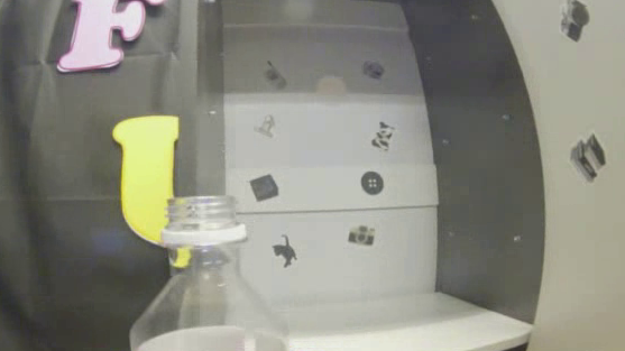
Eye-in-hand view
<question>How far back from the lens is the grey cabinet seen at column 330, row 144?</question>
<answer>around 61.3 centimeters</answer>
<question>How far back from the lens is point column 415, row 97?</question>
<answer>around 65.5 centimeters</answer>
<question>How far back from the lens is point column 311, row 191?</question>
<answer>around 59.4 centimeters</answer>
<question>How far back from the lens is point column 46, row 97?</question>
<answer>around 70.8 centimeters</answer>
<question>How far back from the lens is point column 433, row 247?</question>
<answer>around 61.5 centimeters</answer>
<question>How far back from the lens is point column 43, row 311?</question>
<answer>around 60.7 centimeters</answer>
